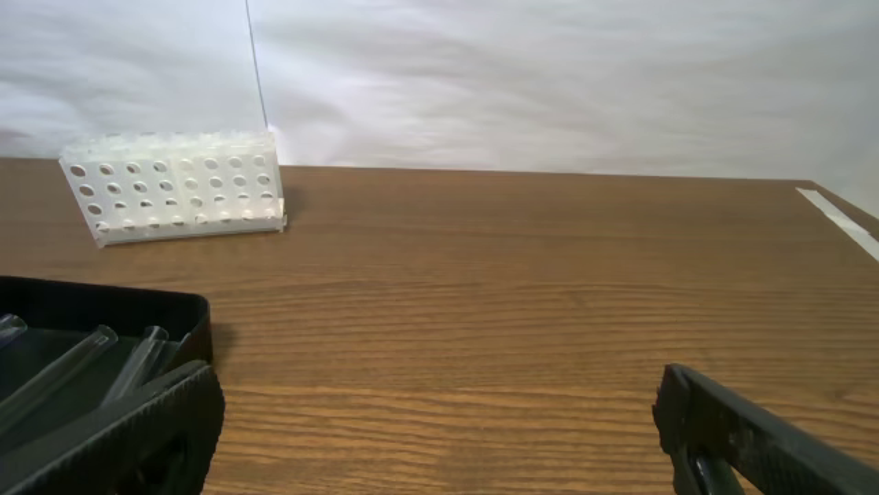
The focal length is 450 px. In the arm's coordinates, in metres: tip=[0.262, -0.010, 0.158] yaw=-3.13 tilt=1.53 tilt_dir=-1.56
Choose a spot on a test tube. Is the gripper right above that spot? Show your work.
Test tube: at (25, 399)
Where the gripper would land: below the image
Gap right in the image ~ -0.262 m
Gap up in the image ~ 0.124 m
Image right, in the arm's axes = (cos(yaw), sin(yaw)) = (cos(-3.13), sin(-3.13)) = (-1.000, -0.012)
Image up, in the arm's axes = (-sin(yaw), cos(yaw)) = (0.012, -1.000)
Move = gap right * image right + gap up * image up = -0.262 * (-1.000, -0.012) + 0.124 * (0.012, -1.000) = (0.263, -0.121) m
Goal = tip + move = (0.262, -0.010) + (0.263, -0.121) = (0.525, -0.131) m
Distance to move = sqrt(0.263**2 + (-0.121)**2) = 0.289 m
Lined up (within 0.02 m)? 0.289 >= 0.02, so no
